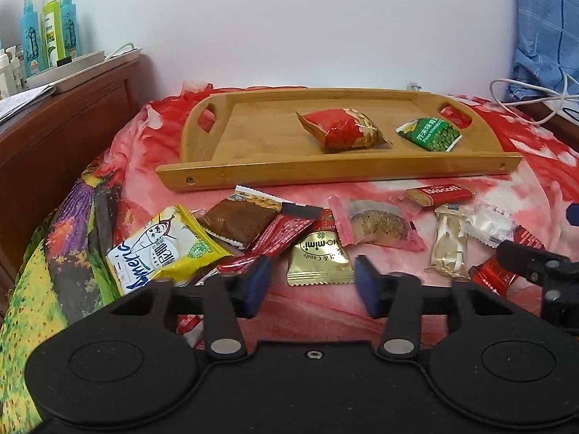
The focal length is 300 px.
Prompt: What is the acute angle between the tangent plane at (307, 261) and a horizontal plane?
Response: 13 deg

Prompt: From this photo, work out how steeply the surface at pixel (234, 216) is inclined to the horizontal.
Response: 6 deg

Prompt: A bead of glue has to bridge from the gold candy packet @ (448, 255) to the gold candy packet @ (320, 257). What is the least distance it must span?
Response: 0.05 m

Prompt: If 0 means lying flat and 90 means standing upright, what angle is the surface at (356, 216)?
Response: 18 deg

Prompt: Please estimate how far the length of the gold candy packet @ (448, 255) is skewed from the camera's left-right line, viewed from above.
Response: 70 deg

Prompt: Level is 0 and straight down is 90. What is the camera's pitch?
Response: 40 deg

